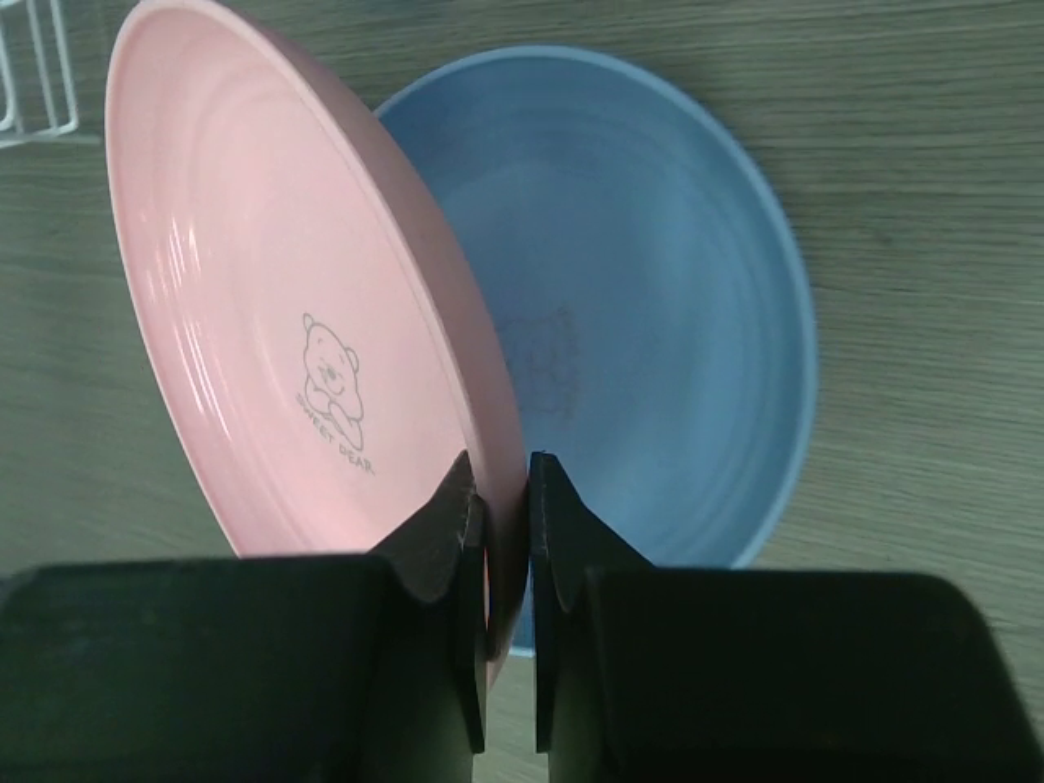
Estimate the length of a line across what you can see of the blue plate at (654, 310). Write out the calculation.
Actual size ≈ 16.3 cm
Opposite edges: (528, 46), (755, 555)
Size in pixels = √((755 - 528)² + (555 - 46)²) = 557 px
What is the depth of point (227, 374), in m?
0.23
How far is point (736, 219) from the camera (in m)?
0.18
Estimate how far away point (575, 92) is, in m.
0.20
